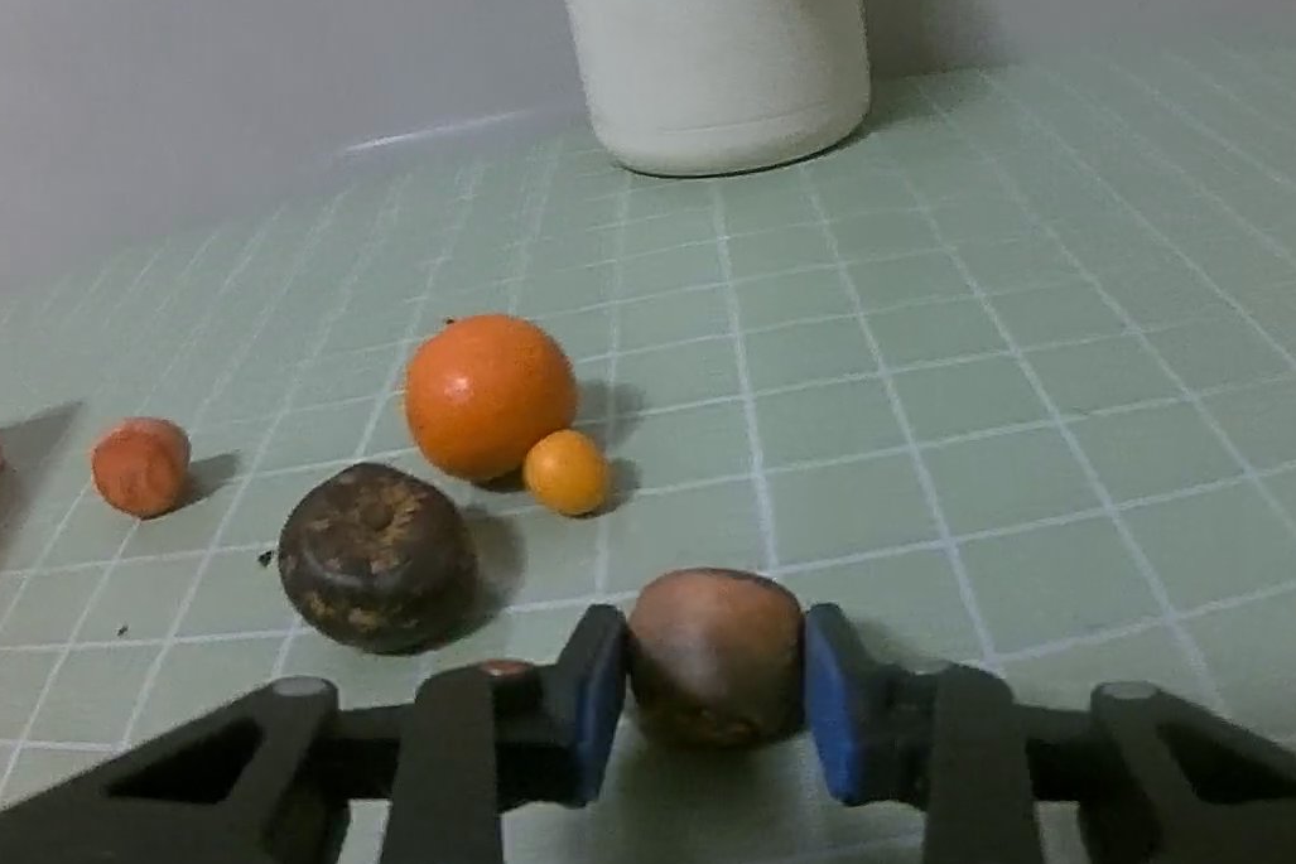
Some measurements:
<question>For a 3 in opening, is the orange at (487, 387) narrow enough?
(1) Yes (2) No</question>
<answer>1</answer>
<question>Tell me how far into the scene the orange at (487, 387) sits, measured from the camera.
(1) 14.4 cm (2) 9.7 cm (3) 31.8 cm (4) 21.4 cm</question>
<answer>4</answer>
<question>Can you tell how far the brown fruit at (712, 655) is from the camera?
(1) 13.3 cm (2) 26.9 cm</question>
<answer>1</answer>
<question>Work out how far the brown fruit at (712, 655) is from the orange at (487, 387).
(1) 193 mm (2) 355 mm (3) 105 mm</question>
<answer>3</answer>
